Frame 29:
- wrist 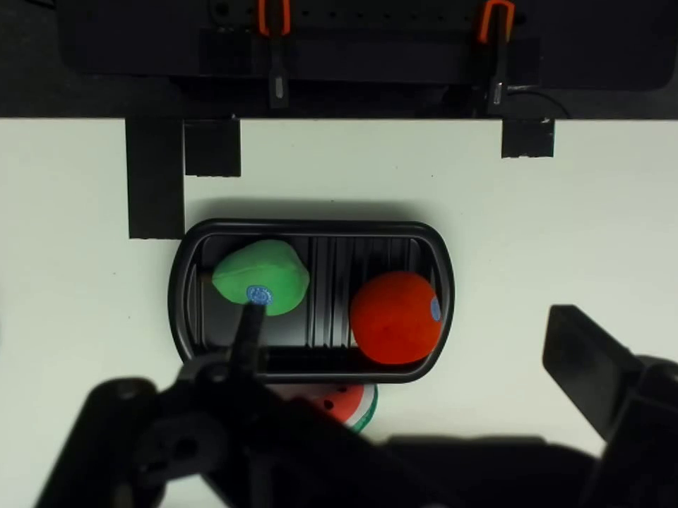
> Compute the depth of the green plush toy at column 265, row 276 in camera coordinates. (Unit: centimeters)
42.2 cm.
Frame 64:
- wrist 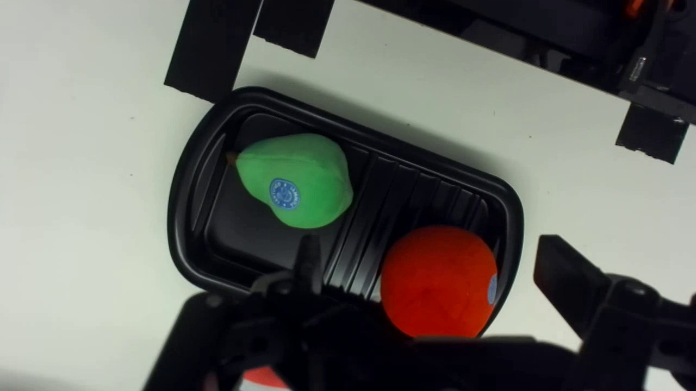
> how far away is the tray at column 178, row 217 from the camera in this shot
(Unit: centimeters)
29.5 cm.
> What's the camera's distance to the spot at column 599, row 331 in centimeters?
9.0 cm.
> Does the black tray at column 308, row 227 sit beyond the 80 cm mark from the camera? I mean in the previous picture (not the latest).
No.
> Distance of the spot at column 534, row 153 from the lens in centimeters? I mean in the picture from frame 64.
31.3 cm.
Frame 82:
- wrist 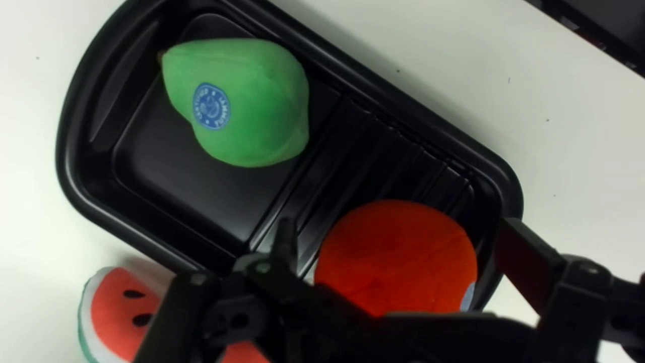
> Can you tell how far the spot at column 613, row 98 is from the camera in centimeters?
22.4 cm.
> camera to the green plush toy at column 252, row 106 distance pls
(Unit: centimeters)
16.4 cm.
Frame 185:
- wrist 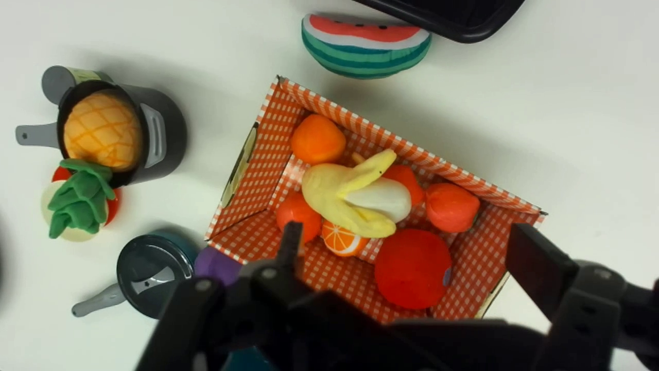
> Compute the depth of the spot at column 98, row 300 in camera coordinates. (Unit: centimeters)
50.8 cm.
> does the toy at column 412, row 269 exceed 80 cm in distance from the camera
No.
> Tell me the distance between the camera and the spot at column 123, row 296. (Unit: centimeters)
50.3 cm.
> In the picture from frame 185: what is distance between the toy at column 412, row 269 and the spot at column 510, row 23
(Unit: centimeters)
27.0 cm.
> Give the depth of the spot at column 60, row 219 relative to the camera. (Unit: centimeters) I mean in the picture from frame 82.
23.6 cm.
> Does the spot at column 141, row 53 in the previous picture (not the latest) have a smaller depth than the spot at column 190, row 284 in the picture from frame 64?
Yes.
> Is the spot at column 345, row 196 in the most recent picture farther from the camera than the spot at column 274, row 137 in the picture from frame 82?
Yes.
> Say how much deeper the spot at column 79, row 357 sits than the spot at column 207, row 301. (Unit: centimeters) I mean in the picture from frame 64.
22.6 cm.
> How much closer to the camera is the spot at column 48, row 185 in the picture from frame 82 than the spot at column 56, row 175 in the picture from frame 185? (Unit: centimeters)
25.0 cm.
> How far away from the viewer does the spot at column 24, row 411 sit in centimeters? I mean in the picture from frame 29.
48.2 cm.
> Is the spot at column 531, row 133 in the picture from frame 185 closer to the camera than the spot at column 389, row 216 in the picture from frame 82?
No.
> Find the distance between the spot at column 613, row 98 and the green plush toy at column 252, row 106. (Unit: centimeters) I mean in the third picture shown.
21.6 cm.
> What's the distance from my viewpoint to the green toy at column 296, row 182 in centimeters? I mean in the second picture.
25.1 cm.
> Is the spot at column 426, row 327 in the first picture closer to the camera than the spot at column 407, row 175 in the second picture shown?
No.
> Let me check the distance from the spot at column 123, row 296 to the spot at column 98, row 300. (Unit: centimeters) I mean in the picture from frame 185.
3.7 cm.
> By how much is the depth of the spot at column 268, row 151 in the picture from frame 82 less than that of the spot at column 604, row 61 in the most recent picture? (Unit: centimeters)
19.7 cm.
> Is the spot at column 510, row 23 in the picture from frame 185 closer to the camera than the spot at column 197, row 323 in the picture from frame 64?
No.
